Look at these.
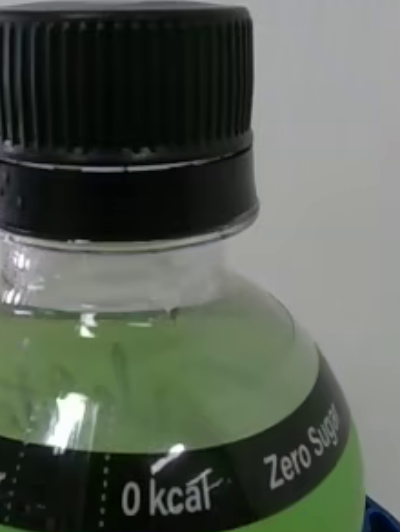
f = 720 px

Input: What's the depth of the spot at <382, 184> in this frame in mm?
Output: 242 mm
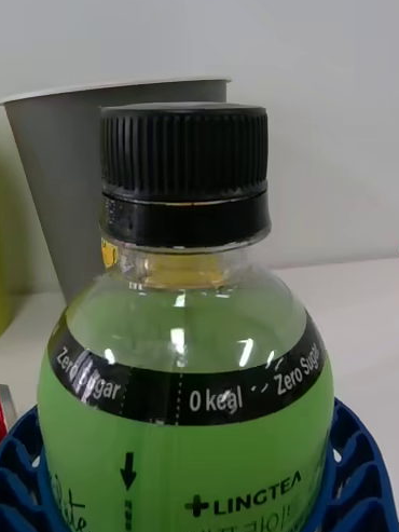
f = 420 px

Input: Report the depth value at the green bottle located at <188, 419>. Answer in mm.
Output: 82 mm
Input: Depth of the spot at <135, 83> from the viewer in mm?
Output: 286 mm
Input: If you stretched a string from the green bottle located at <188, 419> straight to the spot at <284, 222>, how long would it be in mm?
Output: 461 mm
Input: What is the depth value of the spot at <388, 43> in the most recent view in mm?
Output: 446 mm
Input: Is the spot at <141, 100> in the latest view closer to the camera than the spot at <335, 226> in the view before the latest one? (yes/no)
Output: no
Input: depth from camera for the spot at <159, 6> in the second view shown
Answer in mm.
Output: 411 mm
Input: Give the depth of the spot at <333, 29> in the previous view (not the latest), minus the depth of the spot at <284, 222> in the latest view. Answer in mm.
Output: -290 mm
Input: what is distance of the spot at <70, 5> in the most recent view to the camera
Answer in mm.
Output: 402 mm
